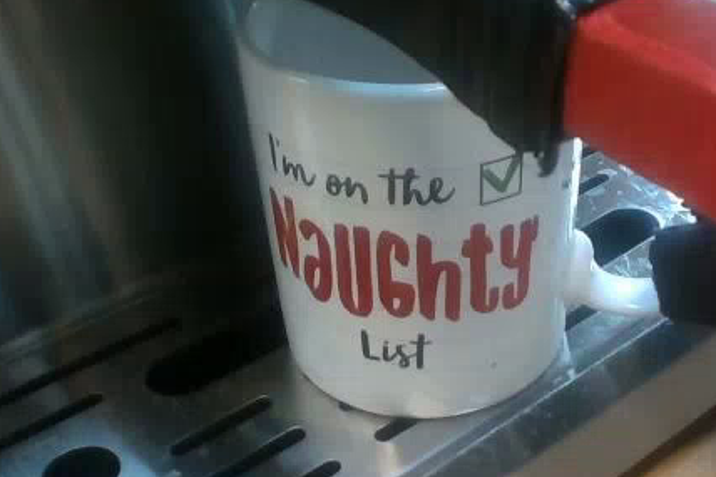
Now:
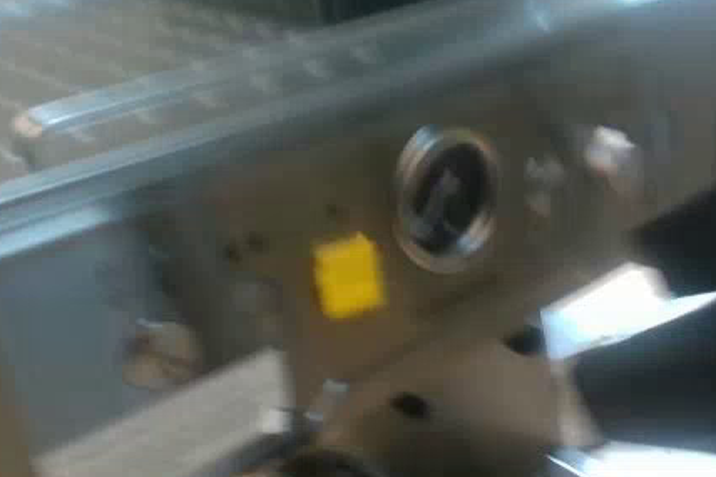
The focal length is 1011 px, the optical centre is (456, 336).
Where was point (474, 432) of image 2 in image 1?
hidden
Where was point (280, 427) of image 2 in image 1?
out of view
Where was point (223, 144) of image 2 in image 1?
out of view
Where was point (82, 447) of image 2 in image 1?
out of view
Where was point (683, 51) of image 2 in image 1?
out of view
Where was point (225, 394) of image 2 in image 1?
out of view
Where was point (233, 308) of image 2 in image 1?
out of view
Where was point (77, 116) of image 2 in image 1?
out of view
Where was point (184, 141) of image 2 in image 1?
out of view
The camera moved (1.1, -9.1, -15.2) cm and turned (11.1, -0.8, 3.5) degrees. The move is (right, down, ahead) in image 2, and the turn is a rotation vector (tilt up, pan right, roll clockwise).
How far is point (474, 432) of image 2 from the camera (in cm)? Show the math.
Same point in image 1: hidden, so can't triangulate
Estimated depth ≈ 54.0 cm
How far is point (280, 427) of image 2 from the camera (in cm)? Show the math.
Same point in image 1: out of view, so can't triangulate
Estimated depth ≈ 29.3 cm
